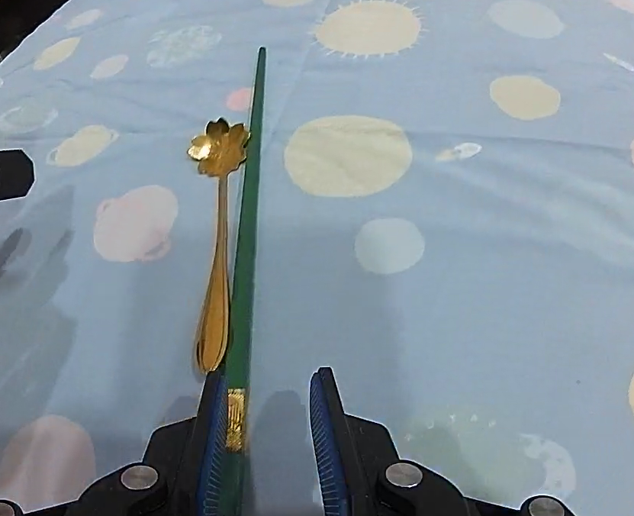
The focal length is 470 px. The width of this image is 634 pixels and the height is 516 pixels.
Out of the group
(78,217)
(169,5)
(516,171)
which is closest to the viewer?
(516,171)

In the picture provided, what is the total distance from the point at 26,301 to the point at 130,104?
13.3 cm

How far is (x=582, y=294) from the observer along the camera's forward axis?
0.471ft

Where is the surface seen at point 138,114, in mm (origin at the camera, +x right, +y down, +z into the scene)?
(-98, -81, 243)

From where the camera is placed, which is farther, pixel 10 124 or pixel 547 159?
pixel 10 124

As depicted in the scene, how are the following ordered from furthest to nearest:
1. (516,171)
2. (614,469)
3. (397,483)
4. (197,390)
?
(516,171) > (197,390) > (614,469) > (397,483)

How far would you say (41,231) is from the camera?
0.202m

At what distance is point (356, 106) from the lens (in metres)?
0.214

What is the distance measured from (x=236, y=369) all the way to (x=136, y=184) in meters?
0.112

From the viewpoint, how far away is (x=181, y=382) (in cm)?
14.8

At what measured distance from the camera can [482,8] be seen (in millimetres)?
255

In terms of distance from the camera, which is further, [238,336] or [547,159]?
[547,159]

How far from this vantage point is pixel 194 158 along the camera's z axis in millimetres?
210

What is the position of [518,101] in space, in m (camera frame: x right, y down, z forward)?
(0.096, -0.073, 0.201)

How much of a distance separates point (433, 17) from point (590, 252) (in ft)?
0.579

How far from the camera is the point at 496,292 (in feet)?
0.492

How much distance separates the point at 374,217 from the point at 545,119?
0.098 meters

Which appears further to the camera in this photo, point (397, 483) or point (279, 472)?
point (279, 472)

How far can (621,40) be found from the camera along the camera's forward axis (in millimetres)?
224

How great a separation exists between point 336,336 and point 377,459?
6.7 cm

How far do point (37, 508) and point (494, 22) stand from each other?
1.072 ft

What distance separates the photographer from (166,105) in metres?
0.242

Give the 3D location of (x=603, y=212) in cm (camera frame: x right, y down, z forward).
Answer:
(11.3, -1.8, 16.0)
